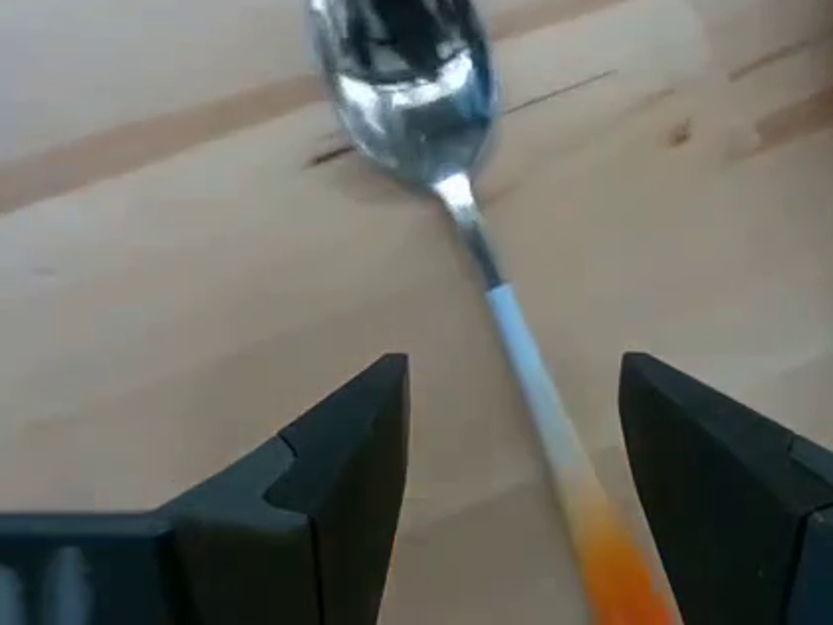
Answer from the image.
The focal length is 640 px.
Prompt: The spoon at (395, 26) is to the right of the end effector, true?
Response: Nope.

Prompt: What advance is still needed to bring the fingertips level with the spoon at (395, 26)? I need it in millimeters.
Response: Roughly 34 mm.

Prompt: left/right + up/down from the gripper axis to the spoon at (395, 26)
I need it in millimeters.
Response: 23 mm to the left, 58 mm up.

